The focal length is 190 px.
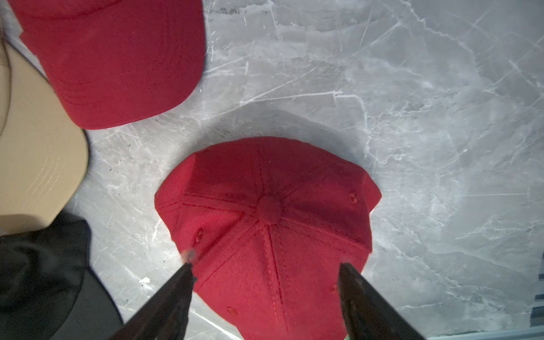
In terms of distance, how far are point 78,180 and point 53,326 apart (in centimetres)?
16.5

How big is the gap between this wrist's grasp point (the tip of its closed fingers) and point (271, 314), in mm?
45

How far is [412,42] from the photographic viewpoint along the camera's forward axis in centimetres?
17.5

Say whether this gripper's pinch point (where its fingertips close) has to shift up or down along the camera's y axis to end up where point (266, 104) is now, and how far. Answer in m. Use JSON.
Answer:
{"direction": "up", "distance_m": 0.107}

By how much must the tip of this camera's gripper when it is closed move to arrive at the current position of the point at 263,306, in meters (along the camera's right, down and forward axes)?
(-0.002, 0.032, 0.025)

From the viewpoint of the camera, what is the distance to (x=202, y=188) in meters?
0.132

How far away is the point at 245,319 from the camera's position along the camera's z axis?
0.419 ft

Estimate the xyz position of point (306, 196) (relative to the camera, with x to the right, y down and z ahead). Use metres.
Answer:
(0.026, 0.019, 0.125)

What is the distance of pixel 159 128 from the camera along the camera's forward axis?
0.197 metres

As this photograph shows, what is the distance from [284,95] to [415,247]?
219 mm

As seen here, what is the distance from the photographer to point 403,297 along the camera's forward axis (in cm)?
23.4

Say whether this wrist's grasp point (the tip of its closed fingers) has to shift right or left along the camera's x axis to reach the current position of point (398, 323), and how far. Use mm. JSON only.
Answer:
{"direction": "right", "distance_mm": 41}

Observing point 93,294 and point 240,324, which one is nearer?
point 240,324

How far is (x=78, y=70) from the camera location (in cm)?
15.1

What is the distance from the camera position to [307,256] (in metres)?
0.119

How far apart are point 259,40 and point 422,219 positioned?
24.7 cm

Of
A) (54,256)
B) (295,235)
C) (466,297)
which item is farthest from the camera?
(466,297)

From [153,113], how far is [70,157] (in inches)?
4.50

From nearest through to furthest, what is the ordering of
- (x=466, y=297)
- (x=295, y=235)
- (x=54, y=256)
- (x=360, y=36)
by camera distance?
(x=295, y=235)
(x=360, y=36)
(x=54, y=256)
(x=466, y=297)

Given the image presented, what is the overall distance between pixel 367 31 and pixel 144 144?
24.2 centimetres

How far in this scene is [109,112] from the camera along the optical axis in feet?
0.524

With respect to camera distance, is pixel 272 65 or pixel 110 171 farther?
pixel 110 171

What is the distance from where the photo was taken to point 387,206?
0.209 meters

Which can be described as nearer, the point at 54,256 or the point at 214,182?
the point at 214,182

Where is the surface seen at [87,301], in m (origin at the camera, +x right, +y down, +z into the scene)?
(-0.217, 0.155, 0.232)

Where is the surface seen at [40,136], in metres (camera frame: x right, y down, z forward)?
(-0.229, -0.027, 0.193)

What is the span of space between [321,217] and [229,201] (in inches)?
2.37
